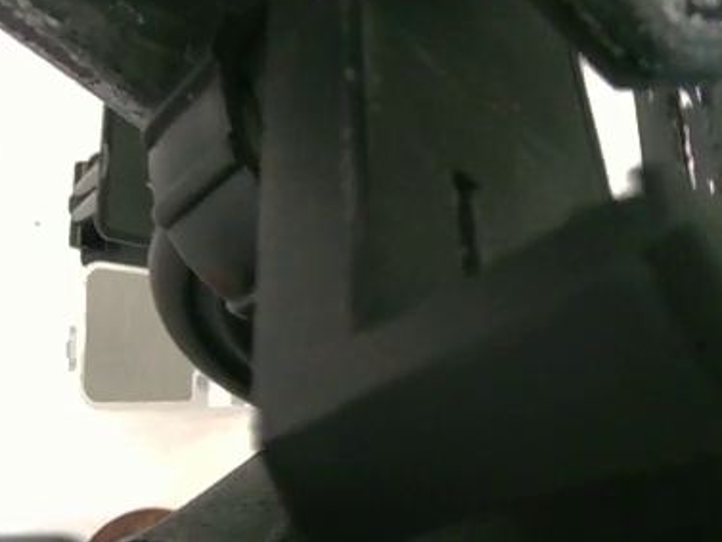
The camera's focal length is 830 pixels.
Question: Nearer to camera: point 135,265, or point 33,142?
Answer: Point 135,265

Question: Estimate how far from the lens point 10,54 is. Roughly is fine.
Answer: ~53 cm

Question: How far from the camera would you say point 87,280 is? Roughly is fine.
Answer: ~37 cm

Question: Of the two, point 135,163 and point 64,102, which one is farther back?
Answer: Point 64,102

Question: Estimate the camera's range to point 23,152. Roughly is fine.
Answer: ~52 cm

